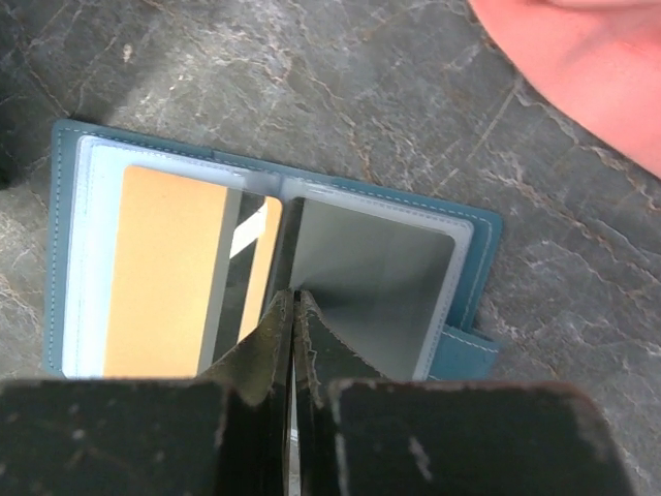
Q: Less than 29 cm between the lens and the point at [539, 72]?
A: Yes.
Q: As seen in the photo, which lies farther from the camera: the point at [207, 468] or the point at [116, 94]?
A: point at [116, 94]
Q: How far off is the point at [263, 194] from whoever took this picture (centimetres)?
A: 14.5
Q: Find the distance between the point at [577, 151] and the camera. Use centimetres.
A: 14.8
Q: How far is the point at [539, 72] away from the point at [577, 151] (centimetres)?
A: 2.9
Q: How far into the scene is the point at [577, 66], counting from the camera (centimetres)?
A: 13.4
